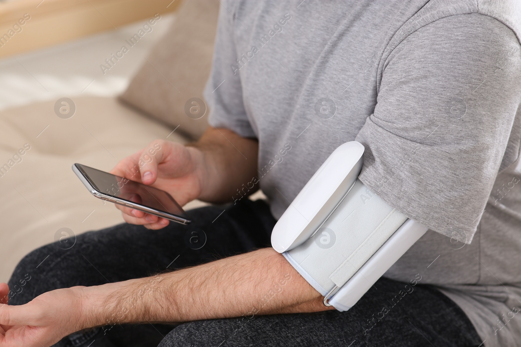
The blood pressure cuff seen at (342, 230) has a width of 150 mm.
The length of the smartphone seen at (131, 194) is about 145 mm.
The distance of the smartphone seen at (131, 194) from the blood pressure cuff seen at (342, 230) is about 244 mm.
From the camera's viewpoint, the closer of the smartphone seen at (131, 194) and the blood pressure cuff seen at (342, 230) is the blood pressure cuff.
